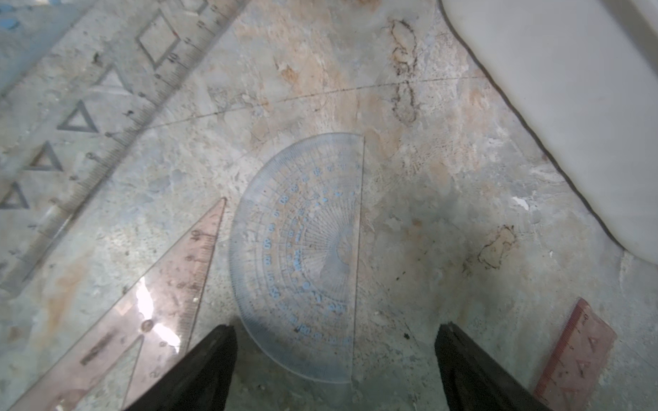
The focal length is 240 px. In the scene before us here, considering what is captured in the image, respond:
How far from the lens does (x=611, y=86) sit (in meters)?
0.094

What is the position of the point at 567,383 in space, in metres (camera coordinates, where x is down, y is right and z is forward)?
(0.094, 0.135, 0.135)

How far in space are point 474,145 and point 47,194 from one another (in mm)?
197

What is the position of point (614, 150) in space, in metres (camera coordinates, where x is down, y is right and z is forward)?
(-0.024, 0.135, 0.110)

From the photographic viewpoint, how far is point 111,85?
99mm

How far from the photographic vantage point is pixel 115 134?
98 mm

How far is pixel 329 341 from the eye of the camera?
0.109 m

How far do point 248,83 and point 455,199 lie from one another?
0.388 ft

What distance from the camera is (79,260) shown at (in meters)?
0.093

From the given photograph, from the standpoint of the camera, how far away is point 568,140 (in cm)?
12.4

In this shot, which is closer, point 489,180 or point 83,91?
point 83,91

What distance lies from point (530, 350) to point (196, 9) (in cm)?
23.4

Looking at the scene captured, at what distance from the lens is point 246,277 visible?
104 millimetres

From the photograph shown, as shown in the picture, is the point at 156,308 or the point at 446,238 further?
the point at 446,238

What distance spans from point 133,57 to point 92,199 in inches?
2.27

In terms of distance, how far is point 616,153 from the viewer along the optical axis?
111 mm
